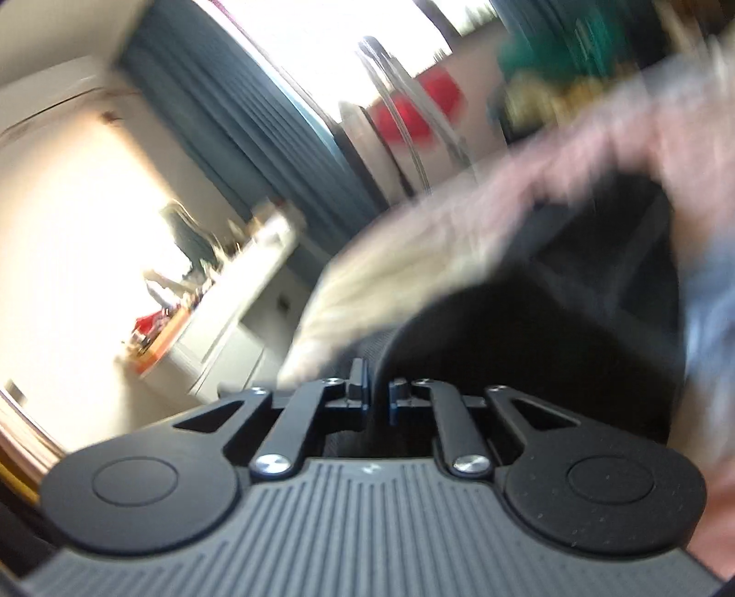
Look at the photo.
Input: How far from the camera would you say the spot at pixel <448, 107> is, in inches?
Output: About 44.4 in.
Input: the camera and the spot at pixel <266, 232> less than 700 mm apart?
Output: No.
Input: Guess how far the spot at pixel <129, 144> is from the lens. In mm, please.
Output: About 1494 mm.
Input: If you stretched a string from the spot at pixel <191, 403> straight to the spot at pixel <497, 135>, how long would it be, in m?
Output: About 1.737 m.
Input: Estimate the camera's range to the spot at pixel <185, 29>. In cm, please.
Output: About 130.5 cm.
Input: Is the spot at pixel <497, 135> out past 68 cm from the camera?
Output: Yes.
